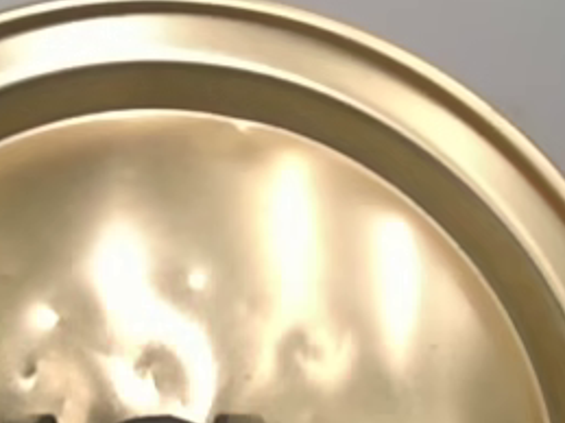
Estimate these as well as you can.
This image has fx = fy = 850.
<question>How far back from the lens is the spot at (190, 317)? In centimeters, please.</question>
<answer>14.1 centimetres</answer>
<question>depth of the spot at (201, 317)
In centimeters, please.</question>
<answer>14.1 centimetres</answer>
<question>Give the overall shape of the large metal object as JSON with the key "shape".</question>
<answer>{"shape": "round"}</answer>
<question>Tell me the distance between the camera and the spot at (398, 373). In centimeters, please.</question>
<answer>14.1 centimetres</answer>
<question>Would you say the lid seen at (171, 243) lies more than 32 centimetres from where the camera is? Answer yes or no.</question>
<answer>No</answer>
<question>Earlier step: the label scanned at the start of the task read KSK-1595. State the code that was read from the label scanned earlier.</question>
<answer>KSK-1595</answer>
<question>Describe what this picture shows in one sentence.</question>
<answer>A close-up of a shiny, gold-coloured round metal object with a raised rim and a few dents, lying on a grey surface.</answer>
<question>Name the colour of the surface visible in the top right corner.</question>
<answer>Grey</answer>
